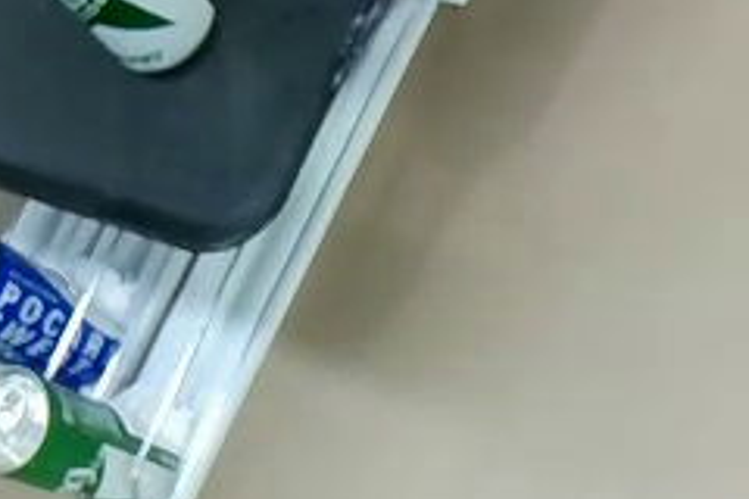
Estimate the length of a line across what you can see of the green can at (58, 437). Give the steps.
Real size ~ 4.8 cm
Opposite edges: (43, 489), (72, 393)
Size in pixels = sqrt((72 - 43)**2 + (489 - 393)**2) = 100 px
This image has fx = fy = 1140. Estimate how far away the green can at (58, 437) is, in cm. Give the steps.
Distance = focal length * real size / size in pixels = 1140 * 4.8 / 100 = 54.7 cm
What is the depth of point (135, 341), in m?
0.659
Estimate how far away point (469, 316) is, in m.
0.604
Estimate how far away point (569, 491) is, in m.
0.556
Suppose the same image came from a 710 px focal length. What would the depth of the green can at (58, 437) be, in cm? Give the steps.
Distance = focal length * real size / size in pixels = 710 * 4.8 / 100 = 34.1 cm
